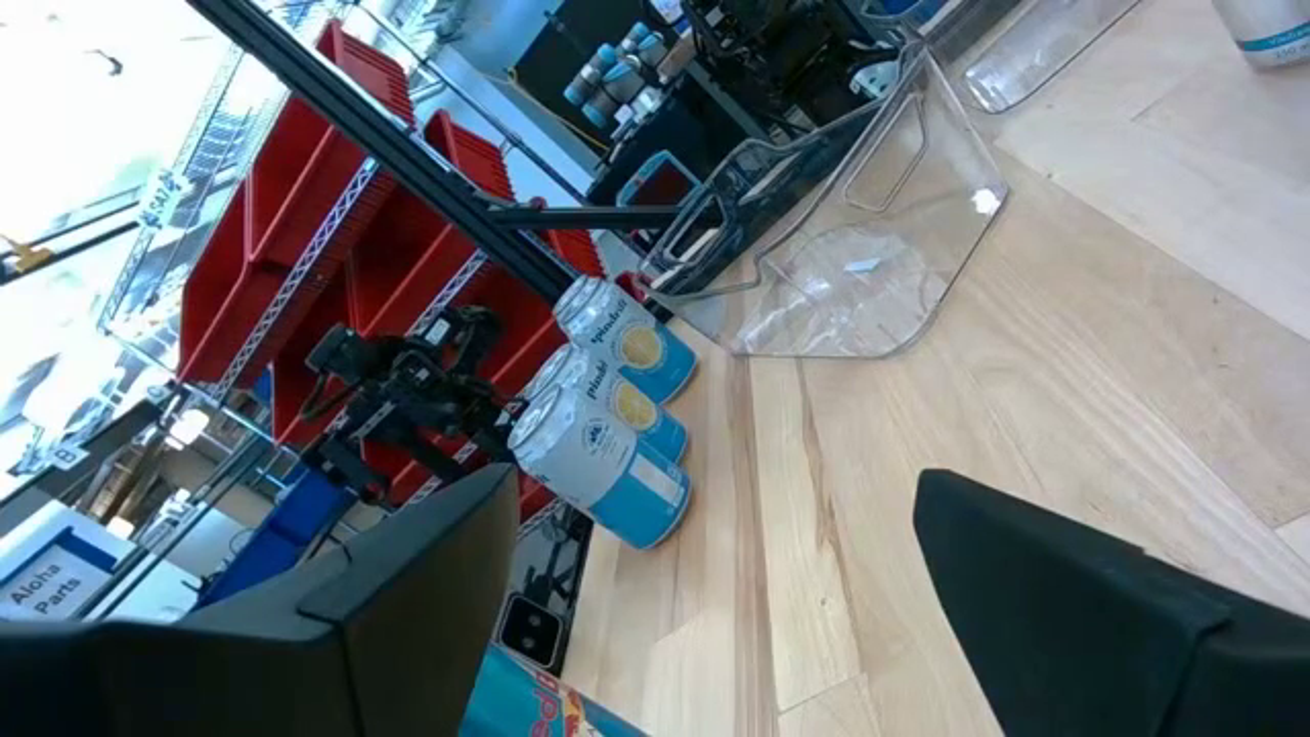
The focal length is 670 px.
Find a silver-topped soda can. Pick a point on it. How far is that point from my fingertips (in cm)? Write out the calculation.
Where the fingertips would meet: at (721, 484), depth ≈ 10.9 cm
Silver-topped soda can: at (584, 453), depth ≈ 42.8 cm
Ahead = object depth − fingertip depth = 42.8 − 10.9 = 31.9 cm
Right of the fingertips ≈ -5.7 cm
Down from the fingertips ≈ 3.4 cm
Total distance = √(ahead² + right² + down²) = √(31.9² + (-5.7)² + 3.4²) = 32.6 cm
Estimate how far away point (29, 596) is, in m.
2.225
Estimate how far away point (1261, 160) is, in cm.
27.6
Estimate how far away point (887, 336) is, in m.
0.406
